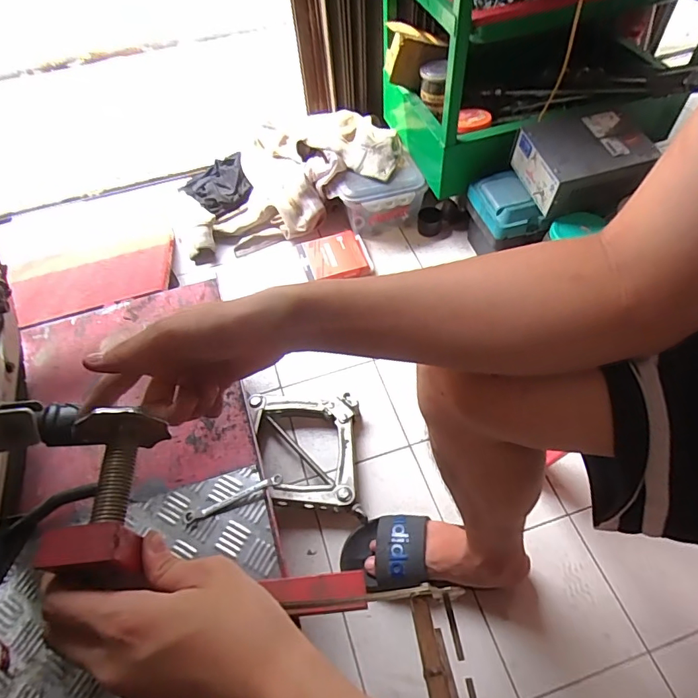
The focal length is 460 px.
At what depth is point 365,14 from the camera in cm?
121.9

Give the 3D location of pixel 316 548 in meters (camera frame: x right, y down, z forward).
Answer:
(-0.052, 0.324, 0.749)

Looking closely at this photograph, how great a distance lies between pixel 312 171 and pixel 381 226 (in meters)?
0.205

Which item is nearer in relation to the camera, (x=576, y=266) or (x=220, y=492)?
(x=576, y=266)

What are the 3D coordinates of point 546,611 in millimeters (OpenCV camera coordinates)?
(289, 385, 676)

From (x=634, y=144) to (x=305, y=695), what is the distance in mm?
972

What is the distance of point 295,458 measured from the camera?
831mm

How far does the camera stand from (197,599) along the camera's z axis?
0.785 ft

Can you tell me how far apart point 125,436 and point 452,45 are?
31.70 inches

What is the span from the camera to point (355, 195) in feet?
3.357

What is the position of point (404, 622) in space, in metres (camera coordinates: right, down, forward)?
(0.081, 0.396, 0.666)

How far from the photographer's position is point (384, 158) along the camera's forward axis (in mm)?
1032

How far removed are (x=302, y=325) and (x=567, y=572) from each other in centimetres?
64.2

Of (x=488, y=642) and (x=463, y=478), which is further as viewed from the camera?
(x=488, y=642)

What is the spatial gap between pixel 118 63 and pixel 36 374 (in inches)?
68.28

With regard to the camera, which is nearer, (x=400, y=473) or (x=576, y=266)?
(x=576, y=266)

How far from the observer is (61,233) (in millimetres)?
1205

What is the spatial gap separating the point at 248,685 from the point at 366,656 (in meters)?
0.523

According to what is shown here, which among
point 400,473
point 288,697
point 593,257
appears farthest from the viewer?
point 400,473

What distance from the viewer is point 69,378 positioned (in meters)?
0.724

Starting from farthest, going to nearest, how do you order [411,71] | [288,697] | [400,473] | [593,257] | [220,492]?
[411,71] > [400,473] > [220,492] > [593,257] > [288,697]

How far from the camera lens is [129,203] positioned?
48.49 inches

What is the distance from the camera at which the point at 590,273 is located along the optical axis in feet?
0.933
